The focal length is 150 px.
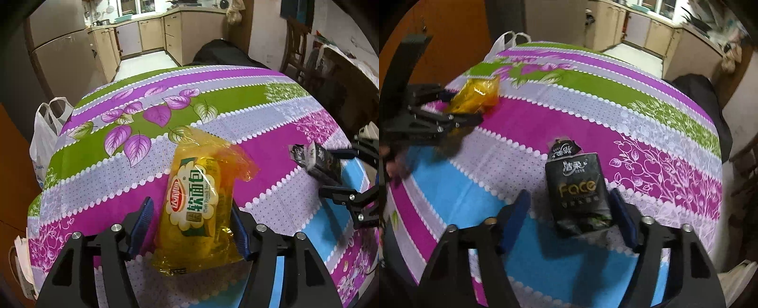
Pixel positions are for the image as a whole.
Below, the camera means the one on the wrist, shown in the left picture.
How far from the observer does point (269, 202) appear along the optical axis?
0.122 meters

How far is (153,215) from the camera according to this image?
0.392 ft

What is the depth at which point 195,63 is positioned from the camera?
3.345 feet

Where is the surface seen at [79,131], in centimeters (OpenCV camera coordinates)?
(-17.8, -4.9, 18.3)

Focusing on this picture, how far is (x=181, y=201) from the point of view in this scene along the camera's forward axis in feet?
0.284

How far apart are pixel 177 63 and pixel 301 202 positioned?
1.983 metres

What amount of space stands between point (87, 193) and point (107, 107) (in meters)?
0.155

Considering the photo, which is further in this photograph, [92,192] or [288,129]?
[288,129]

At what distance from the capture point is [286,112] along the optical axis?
0.200 metres

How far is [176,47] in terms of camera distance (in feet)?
4.277

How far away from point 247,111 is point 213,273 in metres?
0.204

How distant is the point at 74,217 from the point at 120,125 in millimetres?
134

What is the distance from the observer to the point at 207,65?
0.969ft

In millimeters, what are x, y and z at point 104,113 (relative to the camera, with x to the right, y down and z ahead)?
(-140, -80, 202)

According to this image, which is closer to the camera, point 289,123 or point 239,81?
point 289,123

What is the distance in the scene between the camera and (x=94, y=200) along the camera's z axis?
0.409 ft

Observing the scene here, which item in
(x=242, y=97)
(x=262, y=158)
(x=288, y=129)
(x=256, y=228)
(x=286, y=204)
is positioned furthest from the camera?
(x=242, y=97)

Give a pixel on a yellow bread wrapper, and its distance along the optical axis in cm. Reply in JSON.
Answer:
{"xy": [196, 196], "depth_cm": 8.4}
